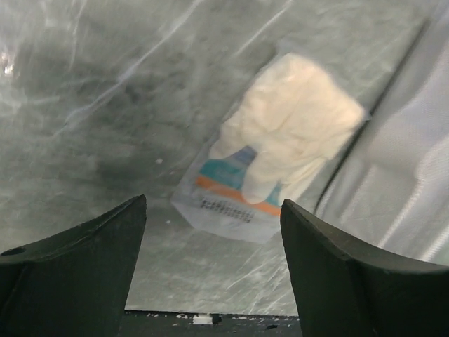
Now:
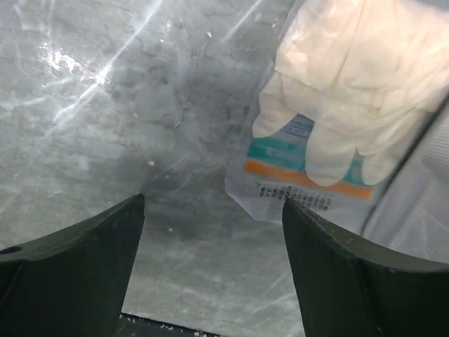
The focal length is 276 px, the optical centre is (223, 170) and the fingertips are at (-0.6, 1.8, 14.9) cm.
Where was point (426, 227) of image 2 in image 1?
[368, 202]
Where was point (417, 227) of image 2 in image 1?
[361, 202]
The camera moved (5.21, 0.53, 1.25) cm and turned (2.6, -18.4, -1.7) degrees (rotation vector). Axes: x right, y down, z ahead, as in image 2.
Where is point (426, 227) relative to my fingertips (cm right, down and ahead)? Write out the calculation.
In image 1: (368, 202)
Lens distortion: small
With the camera's turn undone = (368, 202) rotated by (-2.6, 18.4, 1.7) degrees = (510, 233)
Parallax in x = 510 − 426 = 84 px
Pixels from centre = 510 − 223 = 287 px
Depth = (focal length × move right − pixels from centre × move ahead) ÷ parallax = (276 × 5.21 − 287 × 1.25) ÷ 84 = (1437.96 − 358.75) ÷ 84 = 1079.21 ÷ 84 = 12.8 cm
Right of the camera = (x − centre x) × depth ÷ focal length = (426 − 223) × 12.8 ÷ 276 = 9.4 cm
Down from the camera = (y − centre y) × depth ÷ focal length = (227 − 170) × 12.8 ÷ 276 = 2.6 cm
From the fingertips = (right, down, depth) − fingertips = (9.4, 2.6, 12.8) − (-0.6, 1.8, 14.9) = (10.0, 0.8, -2.1) cm
Between the fingers? no
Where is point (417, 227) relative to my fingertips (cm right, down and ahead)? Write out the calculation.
In image 1: (361, 202)
Lens distortion: small
With the camera's turn undone = (361, 202) rotated by (-2.6, 18.4, 1.7) degrees = (499, 232)
Parallax in x = 499 − 417 = 82 px
Pixels from centre = 499 − 223 = 276 px
Depth = (focal length × move right − pixels from centre × move ahead) ÷ parallax = (276 × 5.21 − 276 × 1.25) ÷ 82 = (1437.96 − 345) ÷ 82 = 1092.96 ÷ 82 = 13.3 cm
Right of the camera ≈ 9.5 cm
Down from the camera ≈ 2.8 cm
From the fingertips = (right, down, depth) − fingertips = (9.5, 2.8, 13.3) − (-0.6, 1.8, 14.9) = (10.1, 1.0, -1.6) cm
Between the fingers? no
